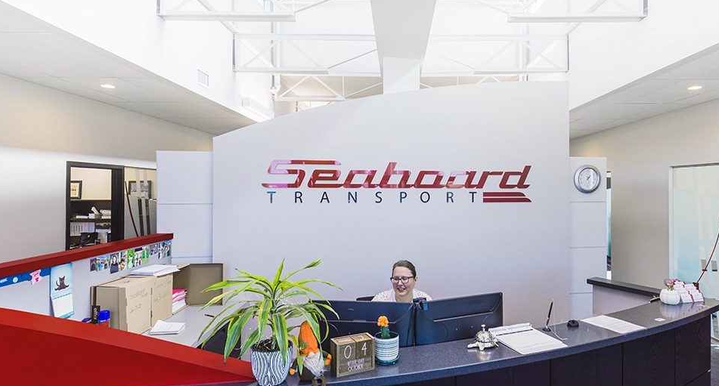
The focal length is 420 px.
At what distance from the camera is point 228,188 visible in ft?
14.0

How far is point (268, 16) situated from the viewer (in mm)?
4564

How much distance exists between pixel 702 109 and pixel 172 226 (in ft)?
21.0

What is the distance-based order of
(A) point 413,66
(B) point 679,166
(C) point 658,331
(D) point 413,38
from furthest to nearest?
1. (B) point 679,166
2. (A) point 413,66
3. (D) point 413,38
4. (C) point 658,331

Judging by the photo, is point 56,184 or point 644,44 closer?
point 644,44

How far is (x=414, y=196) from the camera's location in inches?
164

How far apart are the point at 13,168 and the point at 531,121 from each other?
5.15 m

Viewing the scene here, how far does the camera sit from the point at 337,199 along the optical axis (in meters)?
4.22

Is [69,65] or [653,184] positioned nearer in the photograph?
[69,65]

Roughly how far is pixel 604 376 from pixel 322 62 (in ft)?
23.6

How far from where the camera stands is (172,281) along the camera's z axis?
383 centimetres

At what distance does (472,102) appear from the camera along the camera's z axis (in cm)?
409

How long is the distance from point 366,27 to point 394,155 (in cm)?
478

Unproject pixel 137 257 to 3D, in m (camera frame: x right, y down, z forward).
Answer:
(-1.91, 0.55, 3.85)

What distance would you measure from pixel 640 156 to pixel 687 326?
15.1ft

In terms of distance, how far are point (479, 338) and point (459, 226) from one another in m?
2.09

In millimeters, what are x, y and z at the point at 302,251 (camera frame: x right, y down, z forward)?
(-555, 577, 4271)

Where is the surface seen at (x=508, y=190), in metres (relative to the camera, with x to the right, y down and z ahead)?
(1.50, -0.03, 4.14)

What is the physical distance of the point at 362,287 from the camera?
4.27 metres

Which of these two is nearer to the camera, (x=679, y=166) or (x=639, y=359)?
(x=639, y=359)

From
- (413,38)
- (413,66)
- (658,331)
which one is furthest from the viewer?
(413,66)

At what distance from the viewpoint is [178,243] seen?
4.37 metres

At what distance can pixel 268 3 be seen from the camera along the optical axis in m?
8.58
